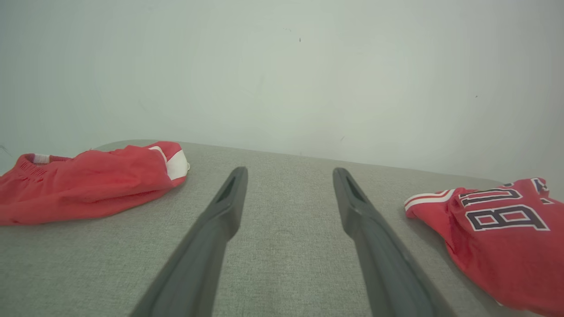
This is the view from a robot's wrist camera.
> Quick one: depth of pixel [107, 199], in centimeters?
The camera is 24.0 cm from pixel [107, 199].
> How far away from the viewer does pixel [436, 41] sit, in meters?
It's roughly 0.574 m from the lens.
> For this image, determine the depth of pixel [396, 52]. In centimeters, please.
Pixel [396, 52] sits about 57.8 cm away.
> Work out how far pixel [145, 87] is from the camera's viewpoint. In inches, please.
About 22.7 in from the camera.
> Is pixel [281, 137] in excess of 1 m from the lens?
No
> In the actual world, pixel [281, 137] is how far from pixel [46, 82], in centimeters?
Straight line: 67.6 cm.
